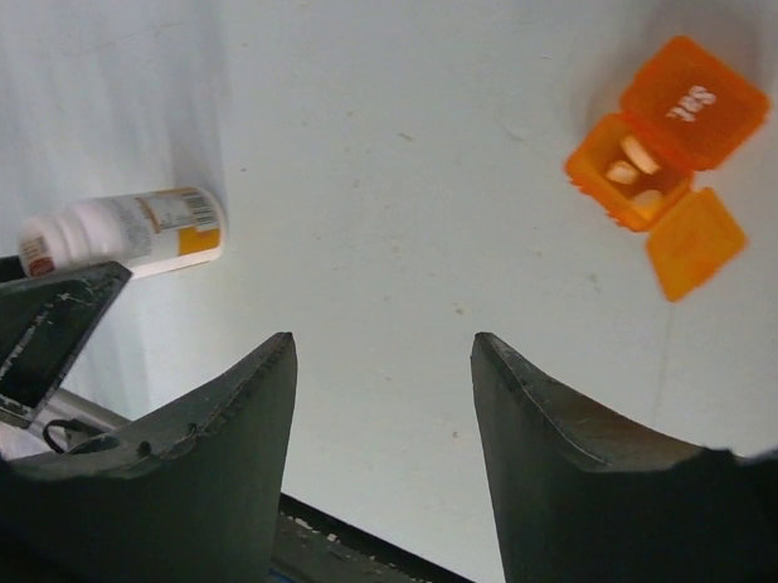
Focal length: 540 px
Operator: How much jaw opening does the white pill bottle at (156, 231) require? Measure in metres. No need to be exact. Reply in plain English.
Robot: The real width of the white pill bottle at (156, 231) is roughly 0.04 m.
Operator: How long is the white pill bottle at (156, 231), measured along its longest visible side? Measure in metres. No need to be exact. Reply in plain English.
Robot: The real-world length of the white pill bottle at (156, 231) comes to approximately 0.11 m.
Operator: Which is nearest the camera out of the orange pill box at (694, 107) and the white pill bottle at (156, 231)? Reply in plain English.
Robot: In this photo, of the orange pill box at (694, 107) and the white pill bottle at (156, 231), the one closer to the camera is the orange pill box.
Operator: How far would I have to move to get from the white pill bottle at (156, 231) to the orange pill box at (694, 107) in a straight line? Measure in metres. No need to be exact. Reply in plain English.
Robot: The estimated distance from the orange pill box at (694, 107) to the white pill bottle at (156, 231) is 0.26 m.
